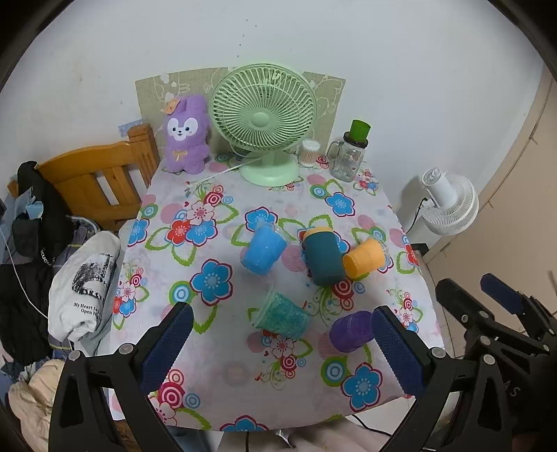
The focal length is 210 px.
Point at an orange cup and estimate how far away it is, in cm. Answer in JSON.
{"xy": [364, 259], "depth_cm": 39.5}
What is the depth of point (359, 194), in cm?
58.8
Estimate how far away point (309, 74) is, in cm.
44.8
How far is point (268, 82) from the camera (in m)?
0.302
